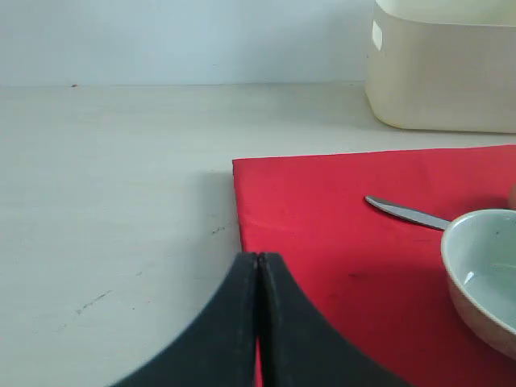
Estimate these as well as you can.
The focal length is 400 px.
Input: If the gripper must move toward the knife at (x=416, y=217), should it shift right or left in this view?
Options: left | right
Output: right
Input: After a horizontal flip (left swapped with right), which half of the image would the part of the red cloth at (x=368, y=266) be in, right or left?
Options: right | left
Output: left
